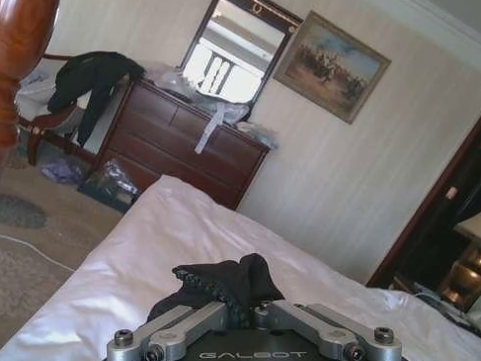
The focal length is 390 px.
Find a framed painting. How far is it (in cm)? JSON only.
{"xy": [327, 65], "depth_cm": 331.3}
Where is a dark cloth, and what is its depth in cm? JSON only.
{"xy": [94, 72], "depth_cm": 252.3}
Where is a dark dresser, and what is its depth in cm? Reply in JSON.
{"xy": [155, 132], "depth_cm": 296.5}
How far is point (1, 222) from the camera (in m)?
1.87
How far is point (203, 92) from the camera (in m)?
3.00
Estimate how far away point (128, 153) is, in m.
3.00
